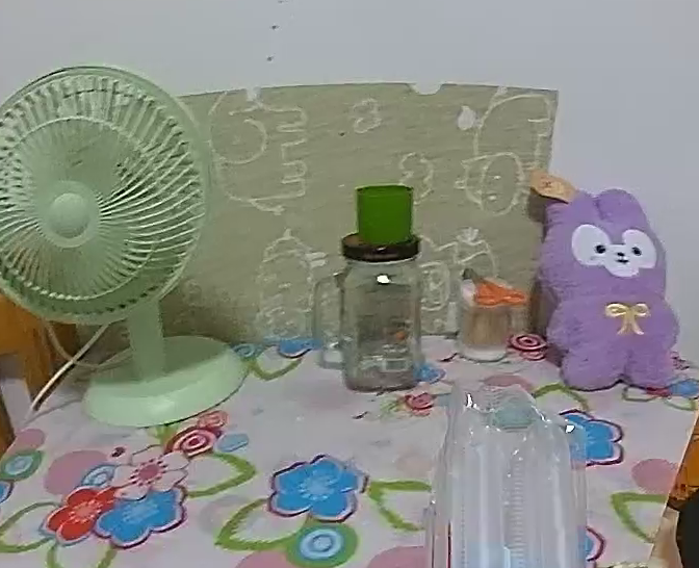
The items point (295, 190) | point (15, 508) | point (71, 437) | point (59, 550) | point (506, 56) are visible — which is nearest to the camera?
point (59, 550)

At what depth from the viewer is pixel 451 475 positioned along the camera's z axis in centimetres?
11.2

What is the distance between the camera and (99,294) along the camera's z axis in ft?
1.655

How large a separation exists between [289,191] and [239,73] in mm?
144

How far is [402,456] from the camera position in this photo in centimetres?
49.3

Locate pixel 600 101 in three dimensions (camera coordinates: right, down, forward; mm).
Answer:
(260, -212, 649)

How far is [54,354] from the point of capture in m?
0.716

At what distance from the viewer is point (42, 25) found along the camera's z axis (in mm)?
641

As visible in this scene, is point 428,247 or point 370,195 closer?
point 370,195

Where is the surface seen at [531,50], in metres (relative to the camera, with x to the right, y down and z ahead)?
(0.178, -0.258, 0.639)

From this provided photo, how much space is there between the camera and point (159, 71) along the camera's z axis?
659mm

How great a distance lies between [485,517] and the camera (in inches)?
4.09

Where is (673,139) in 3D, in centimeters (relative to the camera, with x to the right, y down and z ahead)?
(35.3, -18.1, 65.3)

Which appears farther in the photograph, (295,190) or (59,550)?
(295,190)

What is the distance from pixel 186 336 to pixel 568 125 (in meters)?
0.477

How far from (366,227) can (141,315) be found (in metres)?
0.233

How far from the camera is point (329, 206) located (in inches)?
27.58

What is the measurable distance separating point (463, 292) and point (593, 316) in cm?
13.6

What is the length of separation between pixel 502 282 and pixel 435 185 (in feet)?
0.428

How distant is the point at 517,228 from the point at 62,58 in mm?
558

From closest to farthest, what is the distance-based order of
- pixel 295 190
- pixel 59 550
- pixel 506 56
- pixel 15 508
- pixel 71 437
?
pixel 59 550
pixel 15 508
pixel 71 437
pixel 506 56
pixel 295 190

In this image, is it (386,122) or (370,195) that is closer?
(370,195)

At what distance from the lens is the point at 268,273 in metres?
0.724
